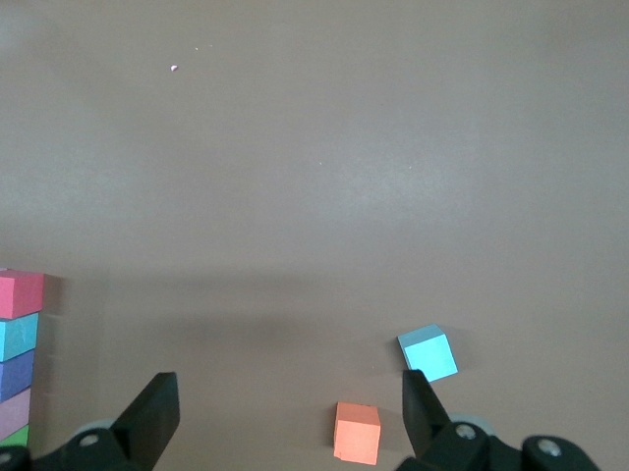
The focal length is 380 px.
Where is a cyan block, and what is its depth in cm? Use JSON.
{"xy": [425, 345], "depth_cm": 53.6}
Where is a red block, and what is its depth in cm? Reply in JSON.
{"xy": [21, 287], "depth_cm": 56.5}
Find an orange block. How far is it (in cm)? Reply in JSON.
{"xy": [357, 427], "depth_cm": 54.8}
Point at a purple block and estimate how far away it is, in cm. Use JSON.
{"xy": [16, 370], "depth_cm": 58.1}
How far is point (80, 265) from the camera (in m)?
0.605
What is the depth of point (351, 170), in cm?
58.4
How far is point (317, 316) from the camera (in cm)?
59.5
